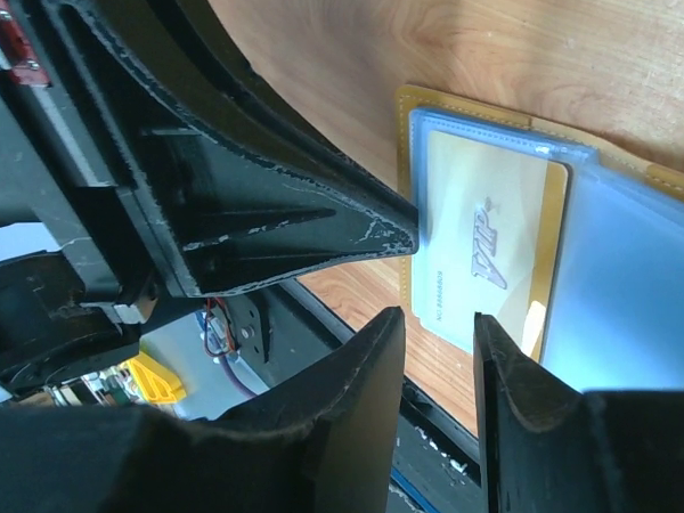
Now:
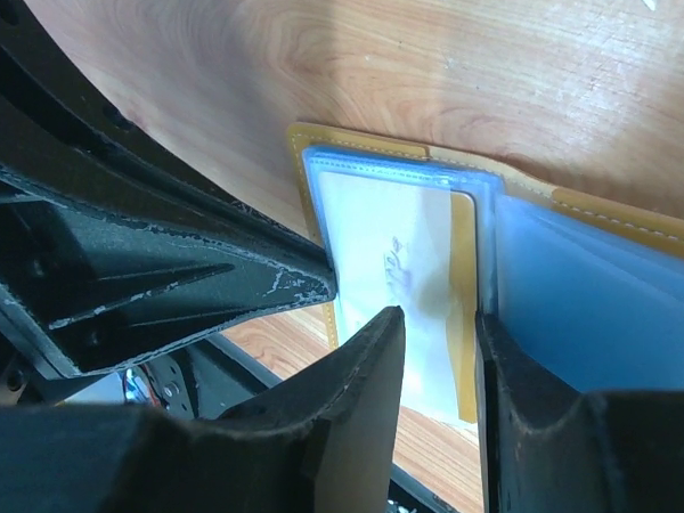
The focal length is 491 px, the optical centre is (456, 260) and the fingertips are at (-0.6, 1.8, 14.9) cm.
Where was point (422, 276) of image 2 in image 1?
[507, 235]
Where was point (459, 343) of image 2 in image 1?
[528, 301]
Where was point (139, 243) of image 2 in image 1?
[261, 183]
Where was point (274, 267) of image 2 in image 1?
[369, 216]
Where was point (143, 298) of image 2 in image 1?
[258, 232]
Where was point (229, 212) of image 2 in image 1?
[336, 162]
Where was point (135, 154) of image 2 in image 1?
[264, 103]
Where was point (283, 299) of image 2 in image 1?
[372, 247]
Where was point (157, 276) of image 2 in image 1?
[271, 214]
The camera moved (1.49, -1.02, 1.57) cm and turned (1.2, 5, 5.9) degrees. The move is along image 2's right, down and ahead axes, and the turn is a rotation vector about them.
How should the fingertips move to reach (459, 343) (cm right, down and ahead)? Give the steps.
In image 1: (528, 301)
Lens distortion: small
Corrected for the turn = (528, 301) rotated by (-1.2, -5, -5.9) degrees = (489, 306)
Parallax in y = 306 − 343 = -37 px
Pixels from centre = 306 − 260 = 46 px
Depth = (focal length × move down − pixels from centre × move ahead) / parallax = (491 × (-1.02) − 46 × 1.57) / (-37) = (-500.82 − 72.22) / (-37) = -573.04 / (-37) = 15.5 cm
Right of the camera = (x − centre x) × depth / focal length = (459 − 456) × 15.5 / 491 = 0.1 cm
Down from the camera = (y − centre y) × depth / focal length = (343 − 260) × 15.5 / 491 = 2.6 cm
From the fingertips = (right, down, depth) − fingertips = (0.1, 2.6, 15.5) − (-0.6, 1.8, 14.9) = (0.7, 0.8, 0.6) cm
Would the fingertips close on that exact spot? yes
